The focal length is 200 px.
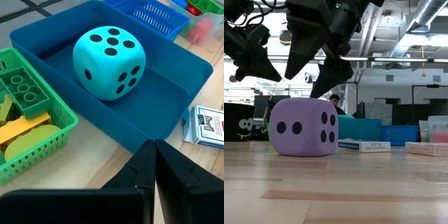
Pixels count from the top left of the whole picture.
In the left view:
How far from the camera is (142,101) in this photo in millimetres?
335

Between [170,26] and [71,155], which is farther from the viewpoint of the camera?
[170,26]

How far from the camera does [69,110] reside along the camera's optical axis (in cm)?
23.7

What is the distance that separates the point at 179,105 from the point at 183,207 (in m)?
0.297

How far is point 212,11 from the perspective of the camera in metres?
0.462

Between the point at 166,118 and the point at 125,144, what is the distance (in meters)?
0.092

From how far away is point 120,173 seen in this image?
0.223 ft

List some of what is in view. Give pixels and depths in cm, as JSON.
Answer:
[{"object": "blue bin", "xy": [143, 125], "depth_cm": 30.7}, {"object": "larger cyan dotted die", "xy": [109, 62], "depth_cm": 25.8}]

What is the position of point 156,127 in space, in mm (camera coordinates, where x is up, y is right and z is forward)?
(-25, 69, 306)

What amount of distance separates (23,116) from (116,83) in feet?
0.398

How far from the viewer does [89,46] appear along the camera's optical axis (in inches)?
10.50

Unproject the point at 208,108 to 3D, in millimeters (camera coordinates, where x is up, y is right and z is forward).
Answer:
(6, 158, 312)

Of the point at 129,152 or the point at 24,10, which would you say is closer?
the point at 129,152

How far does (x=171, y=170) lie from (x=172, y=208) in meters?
0.014

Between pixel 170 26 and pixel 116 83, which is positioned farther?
pixel 170 26

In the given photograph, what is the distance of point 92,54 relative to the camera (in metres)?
0.263

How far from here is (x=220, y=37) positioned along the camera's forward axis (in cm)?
49.7

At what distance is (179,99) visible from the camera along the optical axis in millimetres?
347
